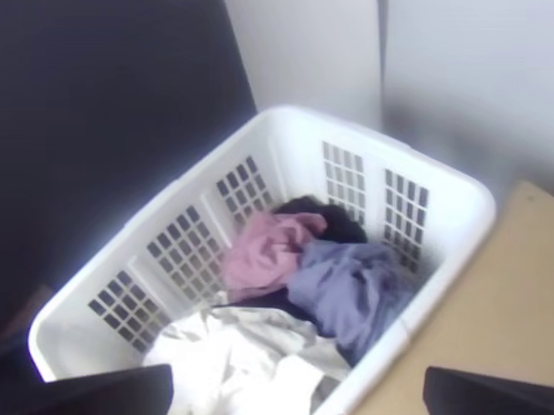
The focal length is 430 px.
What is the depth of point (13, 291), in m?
0.950
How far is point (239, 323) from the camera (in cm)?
54.3
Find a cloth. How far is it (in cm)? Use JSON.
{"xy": [349, 284], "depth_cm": 52.7}
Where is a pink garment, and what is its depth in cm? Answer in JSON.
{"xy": [261, 259], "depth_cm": 65.3}
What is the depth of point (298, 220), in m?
0.701
